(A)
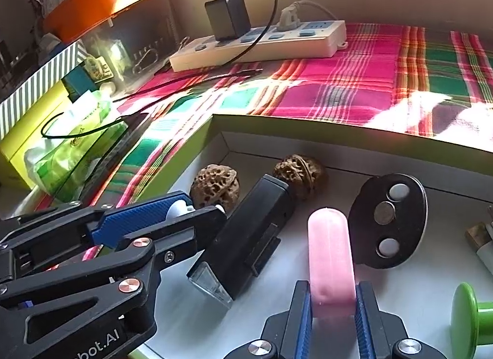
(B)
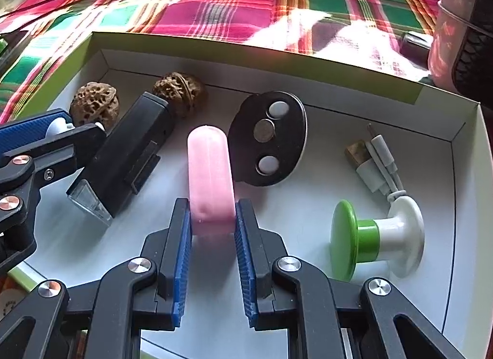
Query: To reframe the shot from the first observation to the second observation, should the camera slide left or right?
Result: right
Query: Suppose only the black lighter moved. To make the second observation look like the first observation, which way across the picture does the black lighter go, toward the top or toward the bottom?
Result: toward the bottom
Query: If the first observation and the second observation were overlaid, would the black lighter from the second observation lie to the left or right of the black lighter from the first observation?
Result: left
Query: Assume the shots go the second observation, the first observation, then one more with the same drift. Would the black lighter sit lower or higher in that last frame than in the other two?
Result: lower
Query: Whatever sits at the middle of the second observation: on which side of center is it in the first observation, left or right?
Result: right
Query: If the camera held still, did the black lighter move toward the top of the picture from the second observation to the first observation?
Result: no
